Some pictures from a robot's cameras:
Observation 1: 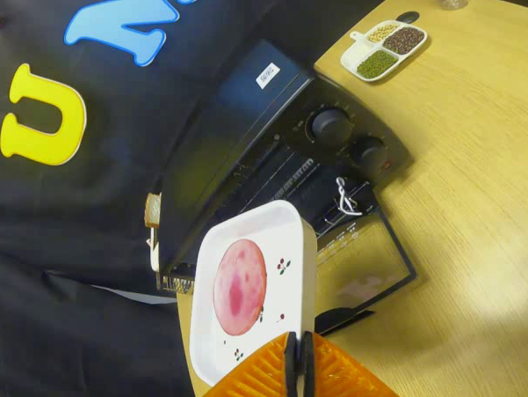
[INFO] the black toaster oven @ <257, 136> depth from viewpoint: 25.4 centimeters
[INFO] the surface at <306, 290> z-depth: 14.7 centimeters
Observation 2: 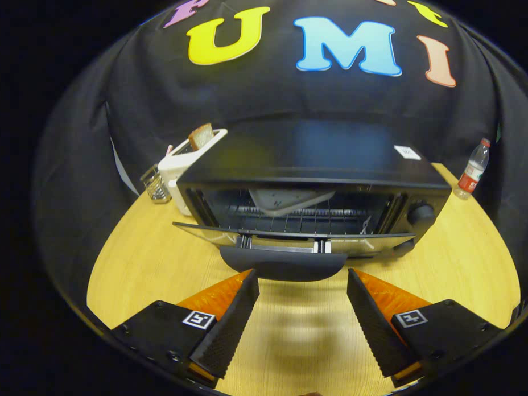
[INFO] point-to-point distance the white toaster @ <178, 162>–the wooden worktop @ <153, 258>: 23.3 centimeters
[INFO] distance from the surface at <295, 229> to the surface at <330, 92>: 55.8 centimeters
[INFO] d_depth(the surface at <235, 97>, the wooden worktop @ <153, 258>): 26.6 centimeters
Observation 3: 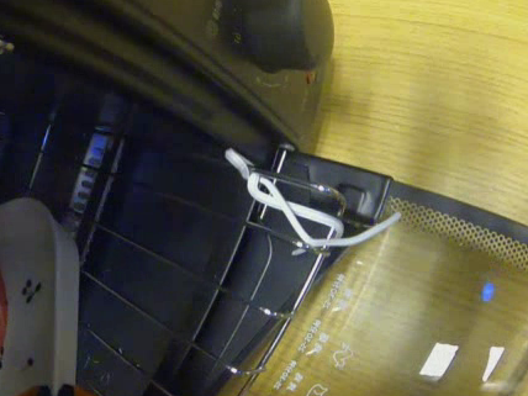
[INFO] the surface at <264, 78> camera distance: 12.8 centimeters
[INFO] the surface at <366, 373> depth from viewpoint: 16.8 centimeters
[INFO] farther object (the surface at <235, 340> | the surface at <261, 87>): the surface at <235, 340>
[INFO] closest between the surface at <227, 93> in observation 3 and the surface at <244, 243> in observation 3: the surface at <227, 93> in observation 3
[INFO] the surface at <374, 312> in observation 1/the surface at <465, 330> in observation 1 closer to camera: the surface at <465, 330> in observation 1
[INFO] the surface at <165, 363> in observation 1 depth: 73.2 centimeters
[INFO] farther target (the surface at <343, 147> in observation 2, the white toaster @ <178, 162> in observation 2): the white toaster @ <178, 162> in observation 2
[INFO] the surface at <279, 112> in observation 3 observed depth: 14.3 centimeters
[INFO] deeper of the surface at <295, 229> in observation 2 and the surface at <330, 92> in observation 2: the surface at <330, 92> in observation 2
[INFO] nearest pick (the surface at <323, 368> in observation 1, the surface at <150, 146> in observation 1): the surface at <323, 368> in observation 1
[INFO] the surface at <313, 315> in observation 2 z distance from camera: 20.6 centimeters
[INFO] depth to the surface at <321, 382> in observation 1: 8.6 centimeters
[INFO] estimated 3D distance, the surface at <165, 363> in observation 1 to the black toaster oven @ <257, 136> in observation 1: 86.5 centimeters
